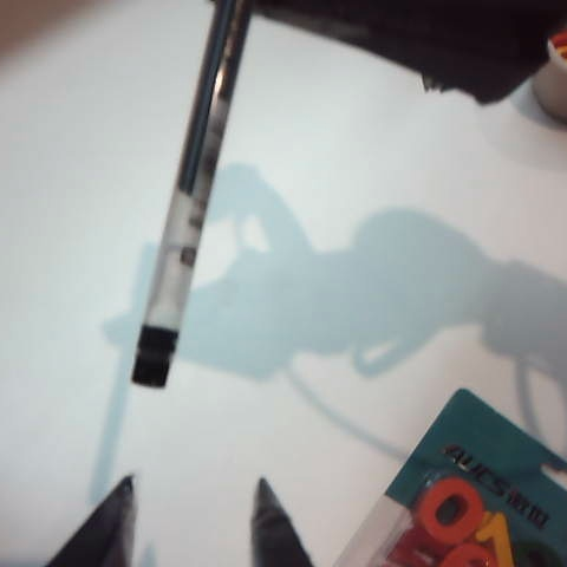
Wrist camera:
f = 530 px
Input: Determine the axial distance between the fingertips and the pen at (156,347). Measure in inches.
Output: 0.8
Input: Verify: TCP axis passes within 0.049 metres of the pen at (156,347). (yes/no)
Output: Yes
